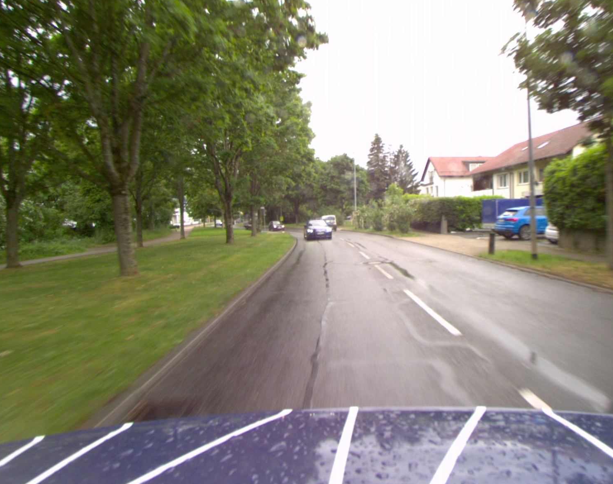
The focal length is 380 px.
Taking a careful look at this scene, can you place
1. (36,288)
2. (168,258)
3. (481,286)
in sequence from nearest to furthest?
(481,286)
(36,288)
(168,258)

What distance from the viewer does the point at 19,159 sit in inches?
557

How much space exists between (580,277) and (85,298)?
10.3 meters

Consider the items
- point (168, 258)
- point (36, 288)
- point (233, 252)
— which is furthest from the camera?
point (233, 252)

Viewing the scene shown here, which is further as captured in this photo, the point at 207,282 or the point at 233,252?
the point at 233,252

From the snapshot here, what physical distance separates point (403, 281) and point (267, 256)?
7.61 meters

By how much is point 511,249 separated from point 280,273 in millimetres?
8975

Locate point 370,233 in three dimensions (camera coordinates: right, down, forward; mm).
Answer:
(5936, -801, 32542)

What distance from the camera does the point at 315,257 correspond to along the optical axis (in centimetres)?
1595

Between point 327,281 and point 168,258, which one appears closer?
point 327,281

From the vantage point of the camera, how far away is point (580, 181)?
34.7 ft

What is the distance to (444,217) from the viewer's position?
81.9ft

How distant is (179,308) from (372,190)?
64116 millimetres

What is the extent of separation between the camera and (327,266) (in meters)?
12.8

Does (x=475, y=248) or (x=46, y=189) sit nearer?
(x=475, y=248)

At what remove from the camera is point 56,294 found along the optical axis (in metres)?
8.98

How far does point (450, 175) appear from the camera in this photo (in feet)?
178

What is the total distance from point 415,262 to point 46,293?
31.8 feet

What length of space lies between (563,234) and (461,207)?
1271 centimetres

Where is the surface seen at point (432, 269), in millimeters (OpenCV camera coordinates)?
(3718, 791, 10537)

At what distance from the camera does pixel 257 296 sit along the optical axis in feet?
28.5

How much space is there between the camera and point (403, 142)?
67.0 meters

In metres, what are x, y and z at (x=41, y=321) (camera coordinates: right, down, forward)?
(-4.13, 1.24, 6.75)
